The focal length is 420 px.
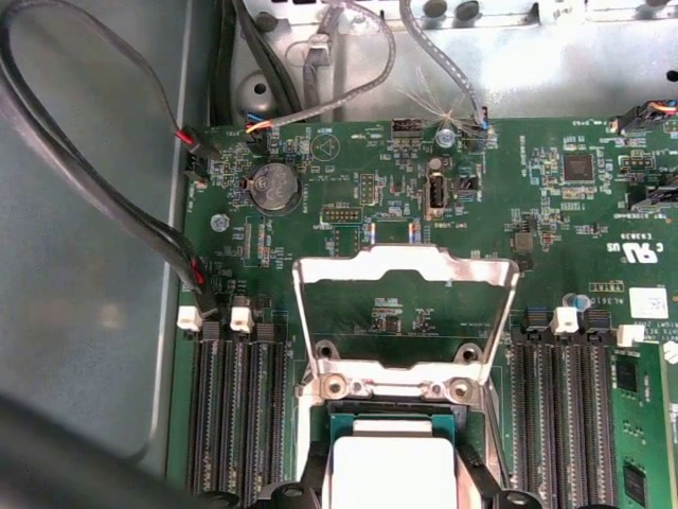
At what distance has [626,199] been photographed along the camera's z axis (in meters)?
0.16

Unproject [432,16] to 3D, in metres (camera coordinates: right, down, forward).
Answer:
(0.044, -0.116, 0.197)

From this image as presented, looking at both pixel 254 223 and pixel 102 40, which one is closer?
pixel 102 40

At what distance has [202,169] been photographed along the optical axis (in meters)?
0.18

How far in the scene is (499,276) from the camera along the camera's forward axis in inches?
4.56

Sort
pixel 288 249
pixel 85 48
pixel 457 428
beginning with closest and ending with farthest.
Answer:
pixel 85 48
pixel 457 428
pixel 288 249

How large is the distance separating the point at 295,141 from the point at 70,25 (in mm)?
87

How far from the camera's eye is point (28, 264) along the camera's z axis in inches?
4.11

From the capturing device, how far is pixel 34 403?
106mm

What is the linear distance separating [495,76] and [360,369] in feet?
0.48

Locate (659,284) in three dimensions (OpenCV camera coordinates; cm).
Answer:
(12.2, 1.0, 15.7)

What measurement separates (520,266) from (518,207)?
0.079 feet

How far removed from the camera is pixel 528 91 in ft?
0.62

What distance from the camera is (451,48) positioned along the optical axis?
0.20m

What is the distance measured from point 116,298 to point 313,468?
0.09m

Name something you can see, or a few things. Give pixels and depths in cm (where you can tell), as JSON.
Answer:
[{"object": "cpu cover", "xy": [403, 265]}, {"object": "coin battery", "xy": [273, 186], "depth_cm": 17.3}]

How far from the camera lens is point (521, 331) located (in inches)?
6.02

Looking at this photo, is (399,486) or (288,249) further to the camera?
(288,249)
